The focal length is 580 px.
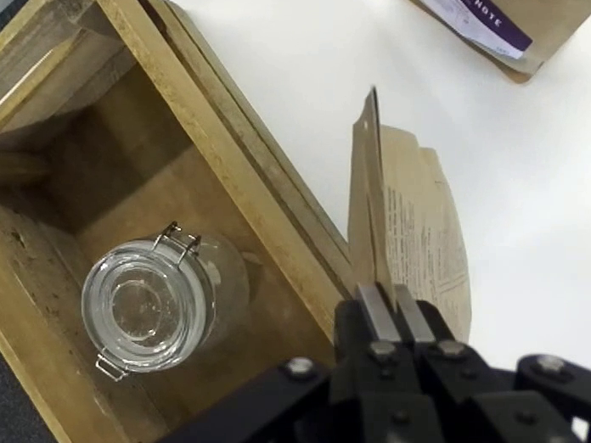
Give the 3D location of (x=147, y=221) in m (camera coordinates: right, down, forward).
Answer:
(-0.132, 0.001, 0.512)

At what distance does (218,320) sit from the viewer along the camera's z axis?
0.427 meters

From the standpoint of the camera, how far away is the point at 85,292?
1.349ft

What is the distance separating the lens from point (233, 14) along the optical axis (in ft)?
1.573

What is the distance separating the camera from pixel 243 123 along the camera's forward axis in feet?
1.393

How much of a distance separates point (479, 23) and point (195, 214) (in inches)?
10.39

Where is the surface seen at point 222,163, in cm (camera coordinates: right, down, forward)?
(-4.3, -3.4, 34.2)

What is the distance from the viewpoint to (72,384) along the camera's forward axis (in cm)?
42.2

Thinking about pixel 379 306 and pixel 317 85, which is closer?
pixel 379 306

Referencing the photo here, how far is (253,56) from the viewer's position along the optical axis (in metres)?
0.477

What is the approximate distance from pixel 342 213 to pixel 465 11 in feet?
0.559

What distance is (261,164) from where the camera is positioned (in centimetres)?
39.7

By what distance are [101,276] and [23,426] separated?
1.383m

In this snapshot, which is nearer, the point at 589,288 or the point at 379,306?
the point at 379,306

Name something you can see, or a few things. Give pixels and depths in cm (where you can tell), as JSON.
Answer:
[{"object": "wooden box", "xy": [214, 138], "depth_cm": 35.1}, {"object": "brown paper packet", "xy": [428, 240]}, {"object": "glass clip-top jar", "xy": [143, 307]}]

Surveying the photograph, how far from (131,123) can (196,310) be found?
7.77 inches

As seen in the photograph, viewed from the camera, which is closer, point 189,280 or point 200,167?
point 189,280

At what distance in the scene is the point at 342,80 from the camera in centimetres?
45.9
